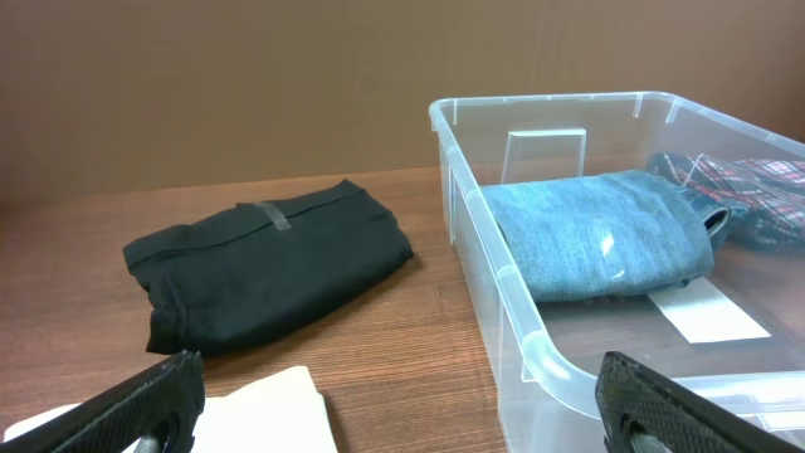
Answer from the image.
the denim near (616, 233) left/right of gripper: right
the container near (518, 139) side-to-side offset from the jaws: right 130 millimetres
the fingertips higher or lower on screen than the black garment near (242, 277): lower
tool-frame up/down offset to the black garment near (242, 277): down 117 millimetres
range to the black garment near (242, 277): 343 millimetres
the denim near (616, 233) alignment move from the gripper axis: right 180 millimetres, down 84 millimetres
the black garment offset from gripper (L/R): left 136 millimetres
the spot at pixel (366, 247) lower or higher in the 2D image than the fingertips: higher
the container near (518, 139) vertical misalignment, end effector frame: down 42 millimetres
